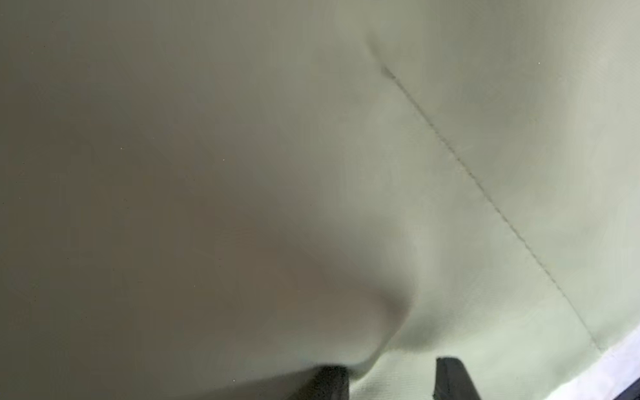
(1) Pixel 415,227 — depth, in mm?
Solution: Pixel 415,227 sits about 91 mm away.
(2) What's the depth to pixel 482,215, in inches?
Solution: Maybe 3.9 in.
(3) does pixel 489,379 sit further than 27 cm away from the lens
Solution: nope
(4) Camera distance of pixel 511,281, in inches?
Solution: It's roughly 4.7 in from the lens.
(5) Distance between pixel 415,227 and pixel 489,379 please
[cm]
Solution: About 7.7 cm.
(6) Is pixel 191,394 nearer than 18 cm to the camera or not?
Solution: yep
